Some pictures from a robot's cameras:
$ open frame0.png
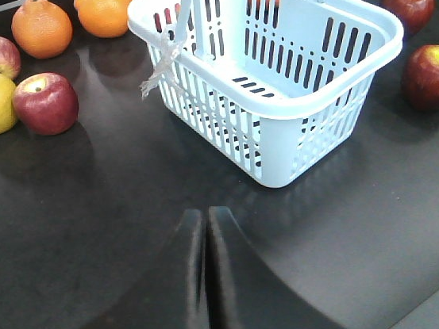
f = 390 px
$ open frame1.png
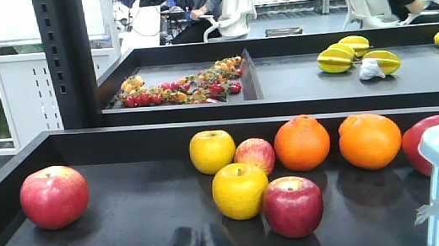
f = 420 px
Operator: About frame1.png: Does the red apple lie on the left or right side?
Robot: right
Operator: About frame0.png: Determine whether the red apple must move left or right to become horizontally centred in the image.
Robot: right
